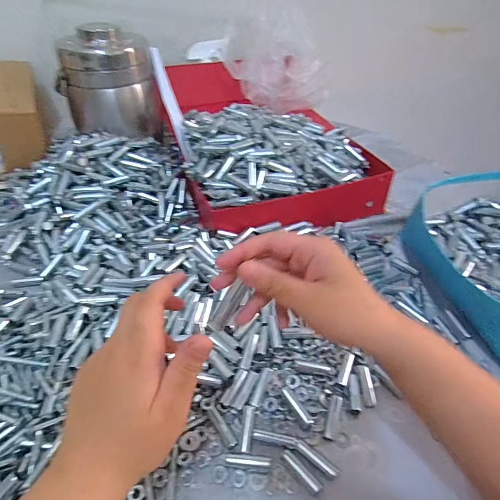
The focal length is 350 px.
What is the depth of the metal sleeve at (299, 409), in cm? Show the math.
Endpoints: (281, 389), (310, 428)
Physical size ≈ 4.6 cm
Apparent size = √((310 - 281)² + (428 - 389)²) = 49 px
Distance from the camera = focal length · physical size / apparent size = 350 · 4.6 / 49 = 32.9 cm
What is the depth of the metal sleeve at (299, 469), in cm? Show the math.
Endpoints: (282, 452), (319, 492)
Physical size ≈ 4.7 cm
Apparent size = √((319 - 282)² + (492 - 452)²) = 54 px
Distance from the camera = focal length · physical size / apparent size = 350 · 4.7 / 54 = 30.5 cm
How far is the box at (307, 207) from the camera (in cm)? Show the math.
Endpoints: (188, 179), (393, 178)
Physical size ≈ 36.7 cm
Apparent size = √((393 - 188)² + (179 - 178)²) = 205 px
Distance from the camera = focal length · physical size / apparent size = 350 · 36.7 / 205 = 62.7 cm
